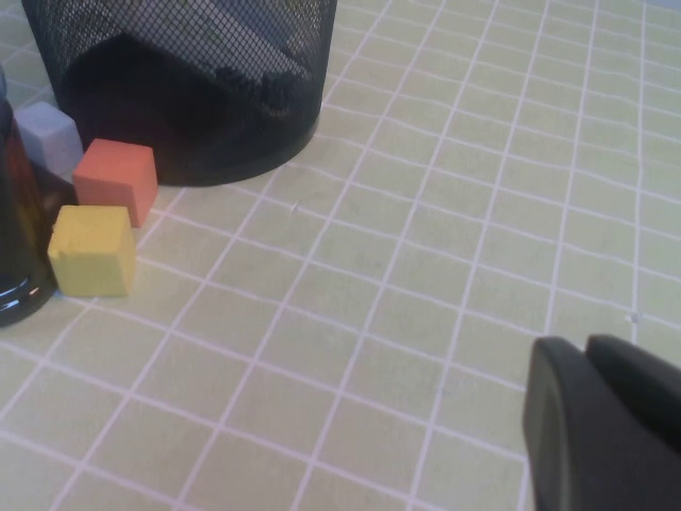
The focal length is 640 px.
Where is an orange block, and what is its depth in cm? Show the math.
Pixel: (115, 181)
Endpoints: (81, 160), (157, 194)
Apparent size = sqrt((157 - 81)^2 + (194 - 160)^2) = 83 px
Actual size ≈ 5.1 cm
Depth = focal length * actual size / apparent size = 640 * 5.1 / 83 = 39.3 cm
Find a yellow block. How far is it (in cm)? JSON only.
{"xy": [93, 249], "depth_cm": 34.2}
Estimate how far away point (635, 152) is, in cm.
51.7
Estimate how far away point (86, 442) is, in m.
0.309
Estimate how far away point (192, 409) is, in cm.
32.6
